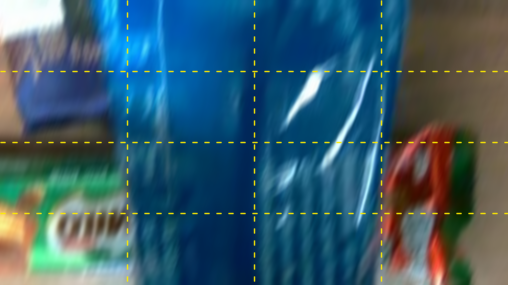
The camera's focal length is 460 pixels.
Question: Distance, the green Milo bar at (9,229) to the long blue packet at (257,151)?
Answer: ~0.077 m

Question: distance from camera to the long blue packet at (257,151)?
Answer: ~0.060 m

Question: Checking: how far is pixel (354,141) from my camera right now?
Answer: ~0.063 m

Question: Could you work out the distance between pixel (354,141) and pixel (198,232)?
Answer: ~0.024 m

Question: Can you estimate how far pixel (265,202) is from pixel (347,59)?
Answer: ~0.022 m

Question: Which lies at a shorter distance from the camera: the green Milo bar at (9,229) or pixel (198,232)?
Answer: pixel (198,232)

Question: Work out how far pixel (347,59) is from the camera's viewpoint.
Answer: ~0.061 m

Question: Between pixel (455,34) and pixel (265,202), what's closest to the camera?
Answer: pixel (265,202)

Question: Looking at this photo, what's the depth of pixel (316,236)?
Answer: ~0.064 m

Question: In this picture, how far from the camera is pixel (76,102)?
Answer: ~0.106 m

